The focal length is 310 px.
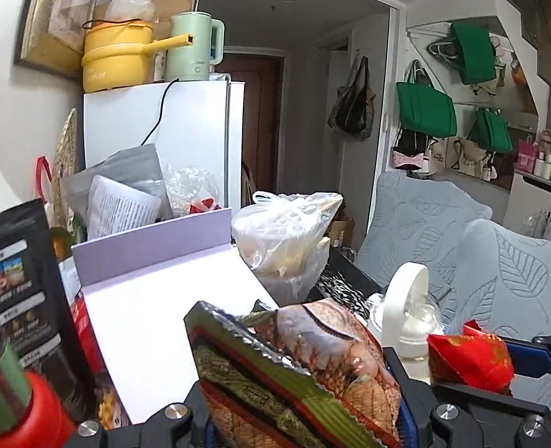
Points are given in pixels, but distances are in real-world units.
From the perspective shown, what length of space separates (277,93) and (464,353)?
4006 mm

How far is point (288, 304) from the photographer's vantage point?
19.43 inches

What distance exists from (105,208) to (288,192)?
345.7 centimetres

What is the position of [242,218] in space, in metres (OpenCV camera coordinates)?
(-0.051, -0.009, 0.470)

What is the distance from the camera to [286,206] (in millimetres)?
481

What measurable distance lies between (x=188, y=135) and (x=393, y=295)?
81.6 centimetres

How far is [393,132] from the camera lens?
72.16 inches

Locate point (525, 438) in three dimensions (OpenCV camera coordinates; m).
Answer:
(0.064, 0.052, 0.044)

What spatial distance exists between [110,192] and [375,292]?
0.544 metres

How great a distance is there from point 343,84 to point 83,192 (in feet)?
8.421

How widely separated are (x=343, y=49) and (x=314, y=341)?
312.6cm

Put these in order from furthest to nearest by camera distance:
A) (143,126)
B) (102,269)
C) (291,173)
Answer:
(291,173) > (143,126) > (102,269)

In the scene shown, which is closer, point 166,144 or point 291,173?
point 166,144

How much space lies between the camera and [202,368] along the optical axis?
0.068 m

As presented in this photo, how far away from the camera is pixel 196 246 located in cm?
41.2

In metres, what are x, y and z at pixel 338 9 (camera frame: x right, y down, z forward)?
(0.417, -1.686, 1.924)

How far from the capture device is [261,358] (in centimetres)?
6.6

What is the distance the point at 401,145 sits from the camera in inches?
72.94

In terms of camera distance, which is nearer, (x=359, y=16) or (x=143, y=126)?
(x=143, y=126)

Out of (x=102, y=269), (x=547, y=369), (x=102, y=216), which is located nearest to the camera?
(x=547, y=369)

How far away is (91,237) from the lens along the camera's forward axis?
467 millimetres

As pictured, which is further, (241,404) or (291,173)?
(291,173)

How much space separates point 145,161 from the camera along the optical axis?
1.581 ft
